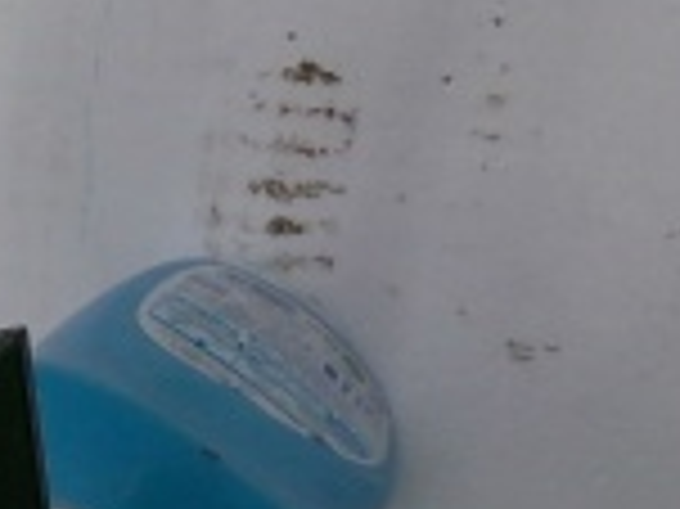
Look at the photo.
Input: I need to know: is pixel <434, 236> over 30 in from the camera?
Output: No
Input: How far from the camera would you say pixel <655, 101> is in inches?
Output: ~11.3 in
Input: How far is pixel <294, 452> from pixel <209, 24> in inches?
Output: ~6.2 in
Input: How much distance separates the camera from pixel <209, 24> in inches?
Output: ~11.6 in
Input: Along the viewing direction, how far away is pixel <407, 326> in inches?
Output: ~11.7 in
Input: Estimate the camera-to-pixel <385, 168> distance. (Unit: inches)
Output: ~11.6 in
